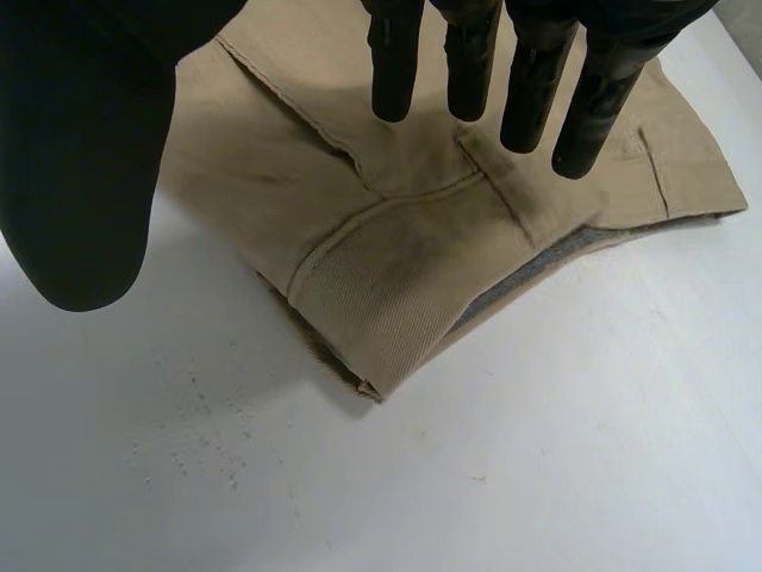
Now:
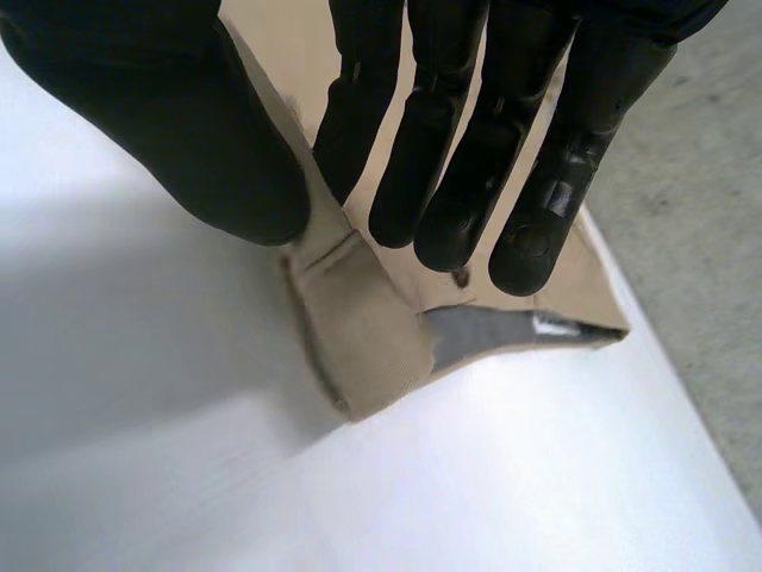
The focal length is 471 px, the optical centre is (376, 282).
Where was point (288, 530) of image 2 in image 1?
[632, 280]
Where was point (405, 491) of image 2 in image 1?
[683, 279]
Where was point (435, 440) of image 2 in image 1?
[693, 255]
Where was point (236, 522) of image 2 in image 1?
[609, 269]
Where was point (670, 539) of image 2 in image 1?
out of view
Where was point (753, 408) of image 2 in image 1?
out of view
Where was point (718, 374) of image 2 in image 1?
out of view
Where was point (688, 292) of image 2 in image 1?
out of view
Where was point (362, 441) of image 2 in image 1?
[654, 245]
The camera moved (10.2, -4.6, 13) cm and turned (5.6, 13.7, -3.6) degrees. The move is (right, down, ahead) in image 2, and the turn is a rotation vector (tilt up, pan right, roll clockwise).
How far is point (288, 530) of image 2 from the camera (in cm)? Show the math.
Same point in image 1: (632, 280)
Lens distortion: small
Corrected for the turn = (632, 280) rotated by (-5.6, -13.7, 3.6) degrees = (500, 336)
Disparity in x = 500 - 288 = 212 px
Pixels from centre = 500 - 376 = 124 px
Depth = (focal length × move right - pixels from centre × move ahead) / disparity = (471 × 10.2 - 124 × 13) / 212 = (4804.2 - 1612) / 212 = 3192.2 / 212 = 15.1 cm
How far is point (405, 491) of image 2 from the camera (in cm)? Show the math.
Same point in image 1: (683, 279)
Lens distortion: small
Corrected for the turn = (683, 279) rotated by (-5.6, -13.7, 3.6) degrees = (541, 337)
Disparity in y = 337 - 491 = -154 px
Pixels from centre = 337 - 282 = 55 px
Depth = (focal length × move down - pixels from centre × move ahead) / disparity = (471 × (-4.6) - 55 × 13) / (-154) = (-2166.6 - 715) / (-154) = -2881.6 / (-154) = 18.7 cm
